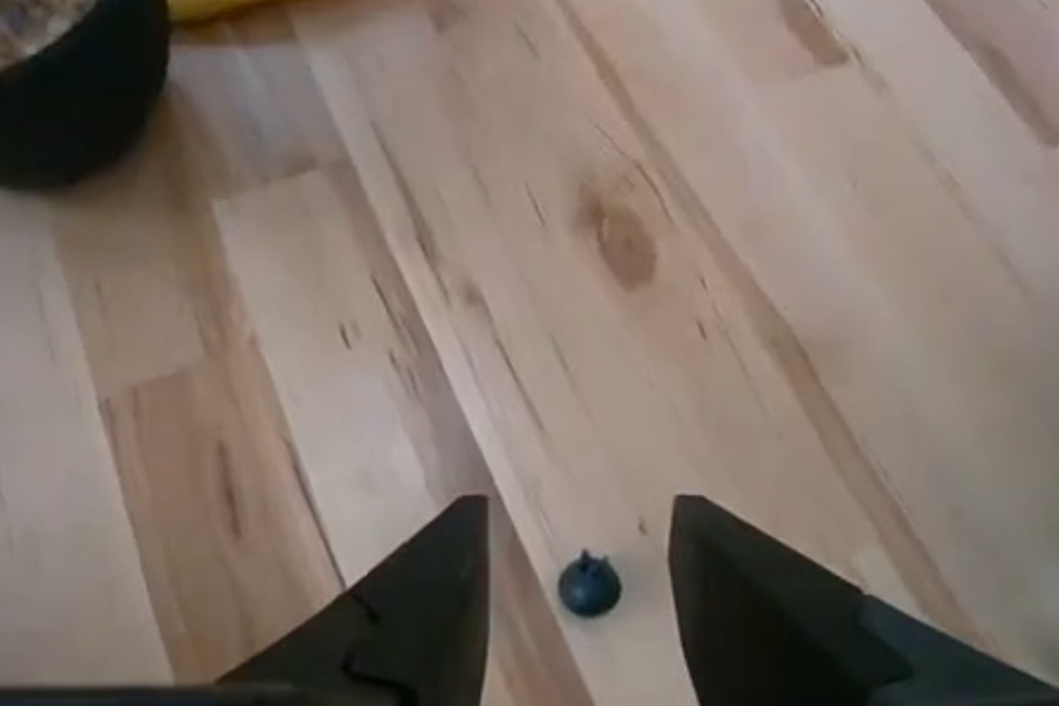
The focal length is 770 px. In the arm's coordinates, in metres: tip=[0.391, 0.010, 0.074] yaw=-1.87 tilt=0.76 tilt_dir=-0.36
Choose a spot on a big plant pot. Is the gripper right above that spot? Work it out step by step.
Big plant pot: pixel (27, 126)
Where the gripper would land: (547, 620)
Error right in the image ≈ -0.131 m
Error up in the image ≈ 0.112 m
Image right, in the arm's axes = (cos(yaw), sin(yaw)) = (cos(-1.87), sin(-1.87)) = (-0.295, -0.956)
Image up, in the arm's axes = (-sin(yaw), cos(yaw)) = (0.956, -0.295)
Move = error right × image right + error up × image up = -0.131 × (-0.295, -0.956) + 0.112 × (0.956, -0.295) = (0.146, 0.092) m
Goal = tip + move = (0.391, 0.010) + (0.146, 0.092) = (0.537, 0.102) m
Distance to move = √(0.146² + 0.092²) = 0.173 m
Lined up (within 0.02 m)? 0.173 ≥ 0.02, so no
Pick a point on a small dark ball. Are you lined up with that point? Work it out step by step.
Small dark ball: pixel (591, 586)
Where the gripper would land: (547, 620)
Error right in the image ≈ 0.011 m
Error up in the image ≈ 0.006 m
Image right, in the arm's axes = (cos(yaw), sin(yaw)) = (cos(-1.87), sin(-1.87)) = (-0.295, -0.956)
Image up, in the arm's axes = (-sin(yaw), cos(yaw)) = (0.956, -0.295)
Move = error right × image right + error up × image up = 0.011 × (-0.295, -0.956) + 0.006 × (0.956, -0.295) = (0.002, -0.012) m
Goal = tip + move = (0.391, 0.010) + (0.002, -0.012) = (0.393, -0.002) m
Distance to move = √(0.002² + (-0.012)²) = 0.012 m
Lined up (within 0.02 m)? 0.012 < 0.02, so yes
